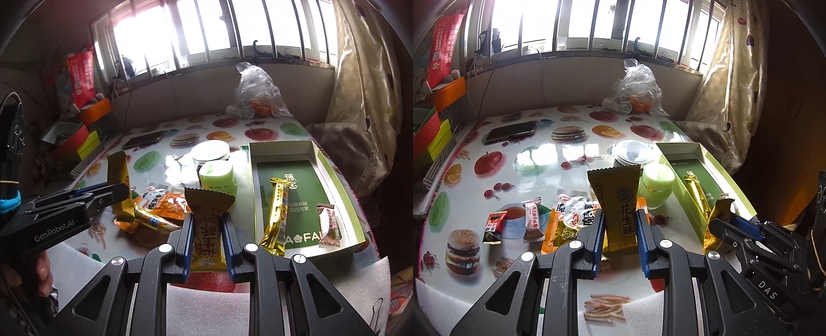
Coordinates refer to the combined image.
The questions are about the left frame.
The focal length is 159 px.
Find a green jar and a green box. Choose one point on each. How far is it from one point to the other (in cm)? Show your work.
Green jar: pixel (218, 178), depth ≈ 21.4 cm
Green box: pixel (336, 178), depth ≈ 19.5 cm
Difference in the image plane ≈ 19.5 cm
Depth difference = 21.4 - 19.5 = 1.9 cm
Distance = √(difference in the image plane² + depth difference²) = √(19.5² + 1.9²) = 19.6 cm
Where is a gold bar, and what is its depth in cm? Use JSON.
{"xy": [277, 215], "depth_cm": 18.8}
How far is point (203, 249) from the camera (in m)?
0.108
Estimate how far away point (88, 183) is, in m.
0.401
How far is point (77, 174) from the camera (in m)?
0.476
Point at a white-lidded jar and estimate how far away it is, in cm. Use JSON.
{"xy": [210, 152], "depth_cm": 27.4}
